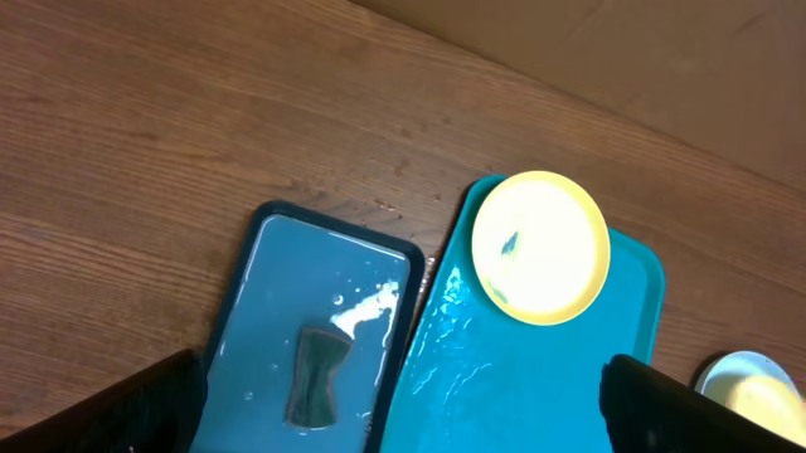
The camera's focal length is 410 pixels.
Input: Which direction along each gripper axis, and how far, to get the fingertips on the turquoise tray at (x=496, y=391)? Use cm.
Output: 10.7 to the right; 30.9 down; 27.2 forward
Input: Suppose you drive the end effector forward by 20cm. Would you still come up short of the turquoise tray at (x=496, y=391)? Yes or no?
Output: yes
